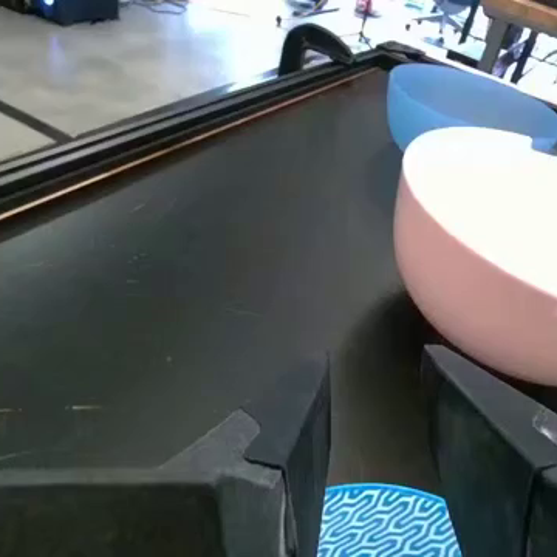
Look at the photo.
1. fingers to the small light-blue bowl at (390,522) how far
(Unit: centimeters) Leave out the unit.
12.6
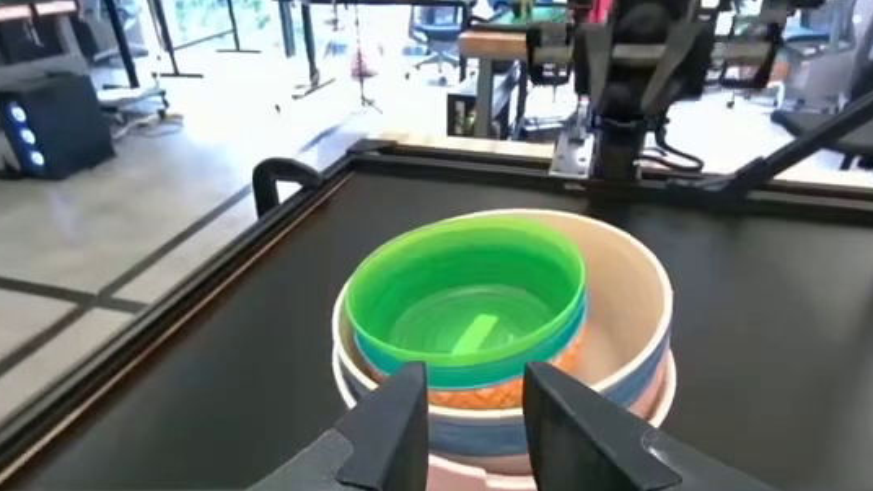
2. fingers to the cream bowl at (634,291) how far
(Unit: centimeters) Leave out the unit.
19.2
